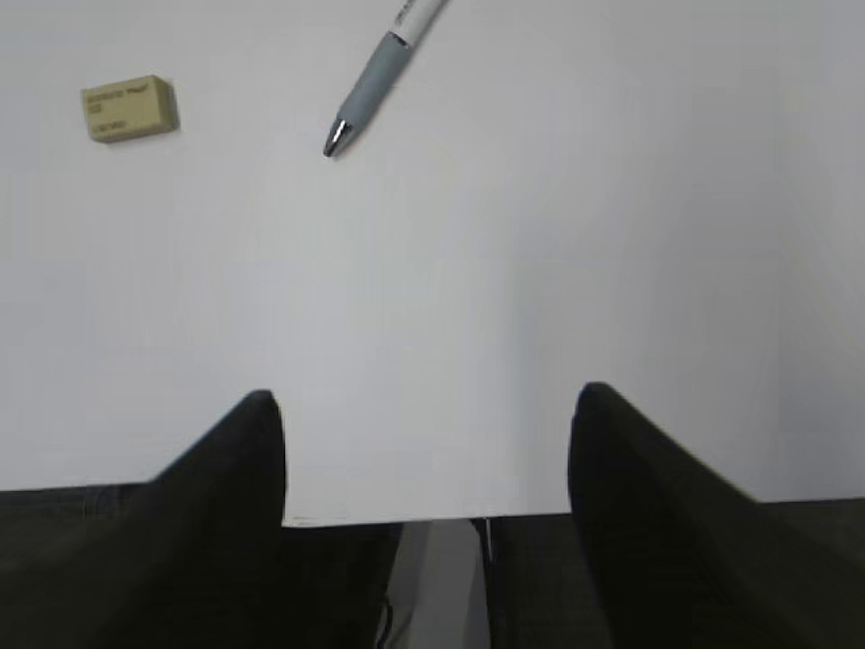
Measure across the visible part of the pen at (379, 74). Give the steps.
Physical size ≈ 1.3 cm
Opposite edges: (366, 66), (394, 83)
Size in pixels = √((394 - 366)² + (83 - 66)²) = 33 px
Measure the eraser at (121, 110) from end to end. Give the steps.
Physical size ≈ 3.4 cm
Opposite edges: (86, 117), (171, 101)
Size in pixels = √((171 - 86)² + (117 - 101)²) = 86 px
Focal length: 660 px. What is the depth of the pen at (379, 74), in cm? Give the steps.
Depth = focal length × physical size / size in pixels = 660 × 1.3 / 33 = 26.0 cm
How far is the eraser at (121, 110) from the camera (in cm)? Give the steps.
Depth = focal length × physical size / size in pixels = 660 × 3.4 / 86 = 26.1 cm
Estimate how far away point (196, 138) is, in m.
0.278
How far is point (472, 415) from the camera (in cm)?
27.7
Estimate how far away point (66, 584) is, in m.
0.065
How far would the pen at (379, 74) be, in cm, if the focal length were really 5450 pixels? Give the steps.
Depth = focal length × physical size / size in pixels = 5450 × 1.3 / 33 = 214.7 cm
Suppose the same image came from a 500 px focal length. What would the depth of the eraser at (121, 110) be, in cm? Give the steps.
Depth = focal length × physical size / size in pixels = 500 × 3.4 / 86 = 19.8 cm
